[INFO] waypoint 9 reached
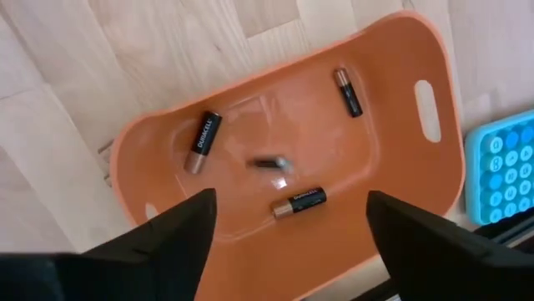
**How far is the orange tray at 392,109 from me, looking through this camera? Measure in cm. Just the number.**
22.9

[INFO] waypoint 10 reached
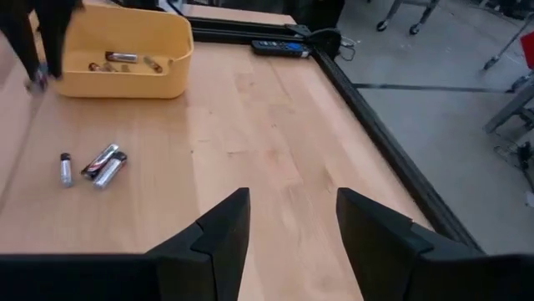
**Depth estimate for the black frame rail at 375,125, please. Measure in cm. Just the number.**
46.5

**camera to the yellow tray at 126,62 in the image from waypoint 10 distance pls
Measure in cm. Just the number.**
45.5

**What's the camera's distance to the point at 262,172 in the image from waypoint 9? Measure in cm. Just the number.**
23.1

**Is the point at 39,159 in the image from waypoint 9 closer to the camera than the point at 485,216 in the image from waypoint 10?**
yes

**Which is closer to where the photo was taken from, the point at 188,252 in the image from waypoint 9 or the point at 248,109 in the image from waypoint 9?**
point at 188,252 in the image from waypoint 9

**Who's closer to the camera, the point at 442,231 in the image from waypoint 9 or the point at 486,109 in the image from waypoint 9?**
point at 442,231 in the image from waypoint 9

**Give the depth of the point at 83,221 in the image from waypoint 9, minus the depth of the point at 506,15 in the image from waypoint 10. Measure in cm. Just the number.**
-496.4

